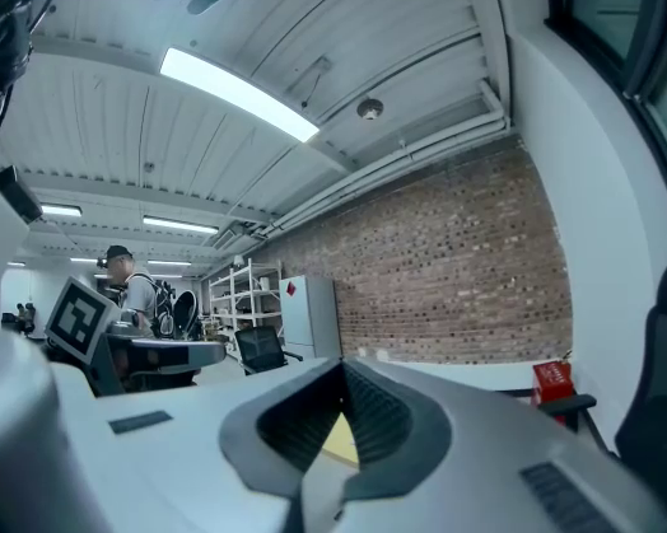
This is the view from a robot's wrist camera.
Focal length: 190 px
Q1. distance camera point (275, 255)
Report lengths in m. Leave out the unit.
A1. 3.61

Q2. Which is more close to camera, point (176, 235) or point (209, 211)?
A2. point (209, 211)

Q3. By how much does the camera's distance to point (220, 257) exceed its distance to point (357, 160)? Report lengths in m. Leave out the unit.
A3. 2.54

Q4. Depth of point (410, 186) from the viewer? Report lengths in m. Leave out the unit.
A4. 1.95

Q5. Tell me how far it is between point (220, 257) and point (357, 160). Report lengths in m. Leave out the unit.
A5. 4.29

